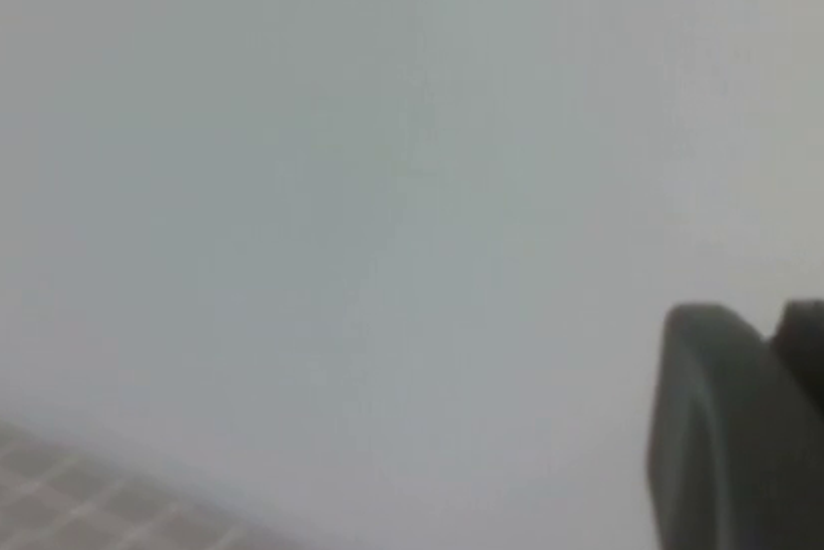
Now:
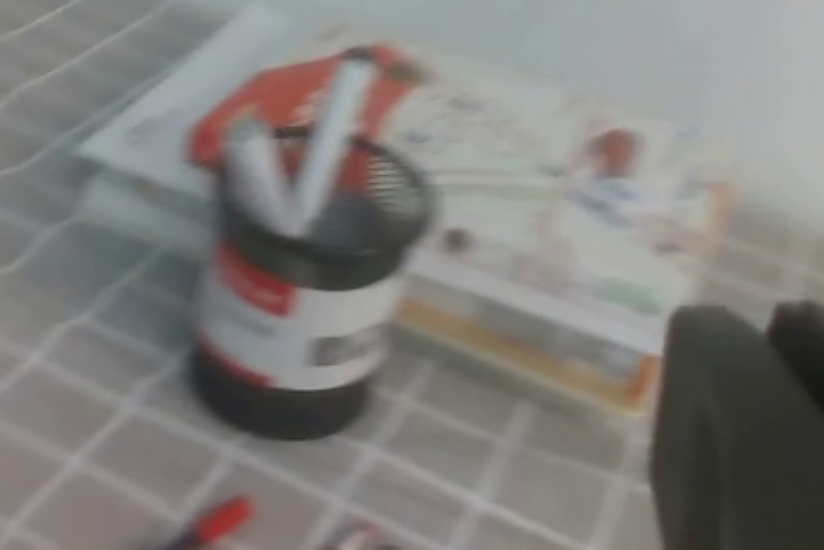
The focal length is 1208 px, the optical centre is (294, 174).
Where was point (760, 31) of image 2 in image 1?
out of view
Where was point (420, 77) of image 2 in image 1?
out of view
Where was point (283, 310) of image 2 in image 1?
out of view
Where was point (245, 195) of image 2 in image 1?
out of view
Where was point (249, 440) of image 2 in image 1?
out of view
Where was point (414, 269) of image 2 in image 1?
out of view
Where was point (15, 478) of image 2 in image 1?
out of view
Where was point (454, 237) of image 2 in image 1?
out of view
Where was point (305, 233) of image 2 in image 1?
out of view
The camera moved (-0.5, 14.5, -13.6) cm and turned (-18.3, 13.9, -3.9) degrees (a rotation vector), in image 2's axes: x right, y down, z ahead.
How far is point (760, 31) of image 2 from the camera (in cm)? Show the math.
Match in image 1: out of view, so can't triangulate
Estimated depth ≈ 69.2 cm
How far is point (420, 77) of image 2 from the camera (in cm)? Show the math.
Match in image 1: out of view, so can't triangulate
Estimated depth ≈ 69.0 cm
